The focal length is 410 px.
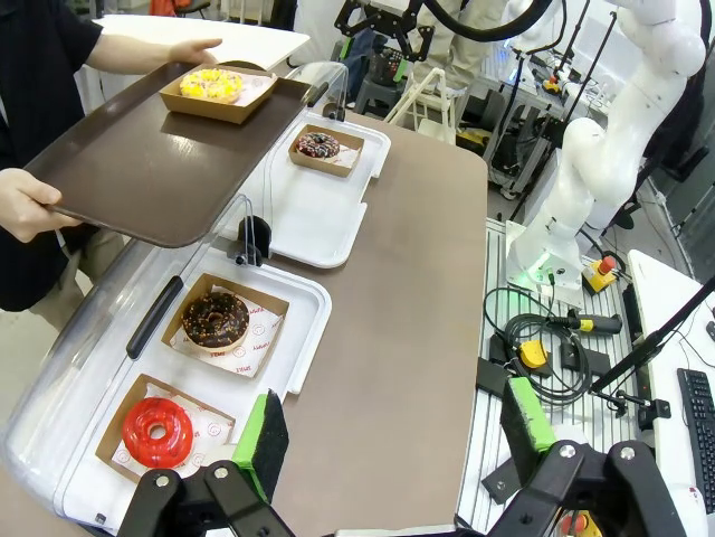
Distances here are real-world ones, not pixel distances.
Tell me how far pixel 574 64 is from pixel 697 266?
172.6 centimetres

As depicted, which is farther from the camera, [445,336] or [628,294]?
[628,294]

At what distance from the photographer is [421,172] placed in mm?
902

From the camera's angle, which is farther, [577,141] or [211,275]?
[577,141]

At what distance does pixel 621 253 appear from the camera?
2.302 metres

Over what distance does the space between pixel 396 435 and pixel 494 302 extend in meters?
0.489

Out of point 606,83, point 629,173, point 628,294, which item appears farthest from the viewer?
point 606,83

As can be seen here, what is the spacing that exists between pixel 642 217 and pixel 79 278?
3.761 m

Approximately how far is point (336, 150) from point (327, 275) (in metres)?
0.314

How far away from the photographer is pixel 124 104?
50.3 centimetres

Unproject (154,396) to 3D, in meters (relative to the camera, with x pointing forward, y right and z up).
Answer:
(0.460, -0.259, -0.158)

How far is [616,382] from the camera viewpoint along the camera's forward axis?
808 mm

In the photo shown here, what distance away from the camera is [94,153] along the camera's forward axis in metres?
0.432

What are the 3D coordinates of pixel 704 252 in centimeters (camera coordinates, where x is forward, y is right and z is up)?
(220.3, 257.8, 15.7)

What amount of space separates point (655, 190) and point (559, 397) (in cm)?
350.2

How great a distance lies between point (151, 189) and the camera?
0.404 metres

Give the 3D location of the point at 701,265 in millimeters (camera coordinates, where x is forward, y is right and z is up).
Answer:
(2215, 2545, 58)

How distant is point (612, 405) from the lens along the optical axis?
2.517 ft

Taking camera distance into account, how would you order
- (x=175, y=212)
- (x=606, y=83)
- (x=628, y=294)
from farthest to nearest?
(x=606, y=83)
(x=628, y=294)
(x=175, y=212)

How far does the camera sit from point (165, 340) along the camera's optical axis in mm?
507

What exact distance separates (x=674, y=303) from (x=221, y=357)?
118.8 centimetres

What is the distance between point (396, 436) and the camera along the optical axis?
1.696ft
